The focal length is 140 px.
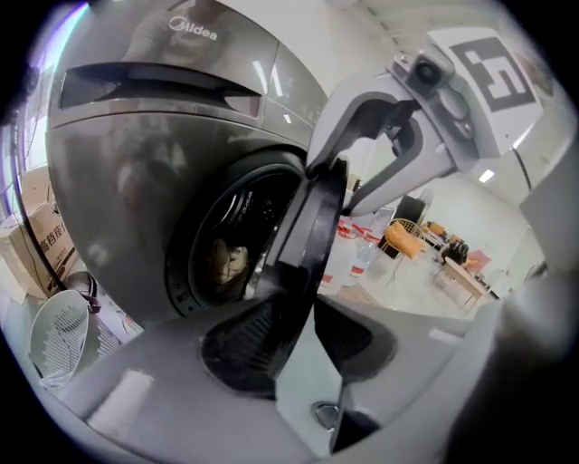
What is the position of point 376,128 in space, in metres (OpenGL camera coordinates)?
(0.084, 0.102, -0.102)

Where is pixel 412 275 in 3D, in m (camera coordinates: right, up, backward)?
(1.894, -0.681, -1.654)

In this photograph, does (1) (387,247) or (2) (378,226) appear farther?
(1) (387,247)

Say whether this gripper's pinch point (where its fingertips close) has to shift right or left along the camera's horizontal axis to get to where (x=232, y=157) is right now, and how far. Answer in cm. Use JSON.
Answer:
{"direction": "left", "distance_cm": 7.8}

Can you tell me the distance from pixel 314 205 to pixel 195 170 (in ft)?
0.41

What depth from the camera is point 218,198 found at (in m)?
0.16

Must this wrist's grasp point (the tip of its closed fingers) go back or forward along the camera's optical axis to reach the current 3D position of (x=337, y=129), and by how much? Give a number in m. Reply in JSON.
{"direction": "back", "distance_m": 0.023}

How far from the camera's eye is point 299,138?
0.719 ft

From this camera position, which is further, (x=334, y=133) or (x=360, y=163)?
(x=360, y=163)

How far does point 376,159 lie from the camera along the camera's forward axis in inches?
59.00

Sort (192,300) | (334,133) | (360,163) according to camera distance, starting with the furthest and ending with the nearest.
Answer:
(360,163), (192,300), (334,133)

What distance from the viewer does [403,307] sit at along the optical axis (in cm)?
115.1

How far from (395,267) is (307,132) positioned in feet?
7.28

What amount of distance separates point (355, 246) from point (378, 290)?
3.316 feet

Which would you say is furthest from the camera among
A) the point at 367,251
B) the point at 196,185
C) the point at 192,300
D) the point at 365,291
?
the point at 365,291

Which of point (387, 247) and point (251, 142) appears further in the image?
point (387, 247)

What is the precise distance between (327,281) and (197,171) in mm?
767

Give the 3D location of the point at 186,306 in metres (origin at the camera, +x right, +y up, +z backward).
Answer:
(-0.185, -0.134, -0.188)

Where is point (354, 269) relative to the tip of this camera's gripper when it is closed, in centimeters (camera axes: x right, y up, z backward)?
(49.0, -25.1, -89.7)

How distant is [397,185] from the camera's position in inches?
3.19

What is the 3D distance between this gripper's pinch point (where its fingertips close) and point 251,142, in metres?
0.18

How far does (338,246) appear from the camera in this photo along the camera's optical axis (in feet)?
2.24

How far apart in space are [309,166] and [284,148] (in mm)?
130

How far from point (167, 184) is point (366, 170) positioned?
193.9cm

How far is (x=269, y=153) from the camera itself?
184 mm

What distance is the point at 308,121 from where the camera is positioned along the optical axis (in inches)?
8.36

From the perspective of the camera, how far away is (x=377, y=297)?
1.20 metres
